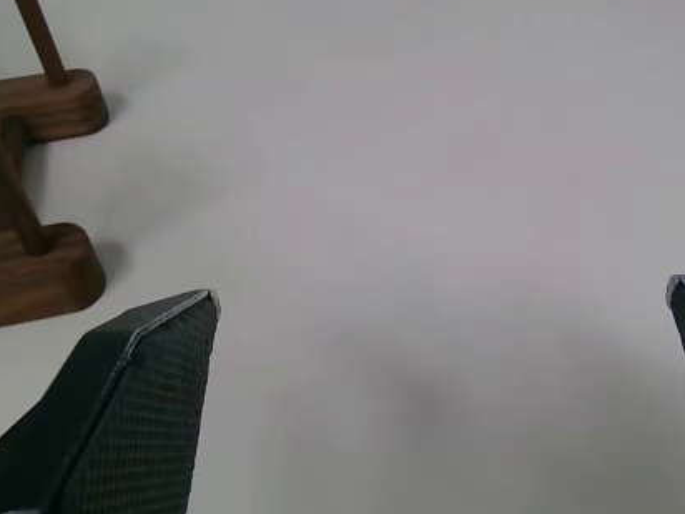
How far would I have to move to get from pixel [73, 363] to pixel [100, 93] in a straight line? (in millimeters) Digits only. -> 251
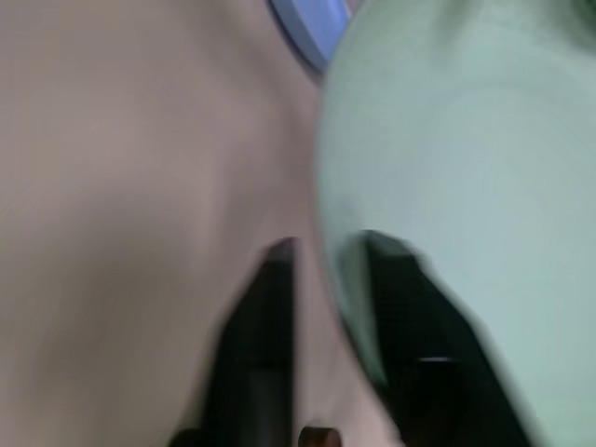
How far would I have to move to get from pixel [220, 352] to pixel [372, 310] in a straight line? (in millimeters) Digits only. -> 31
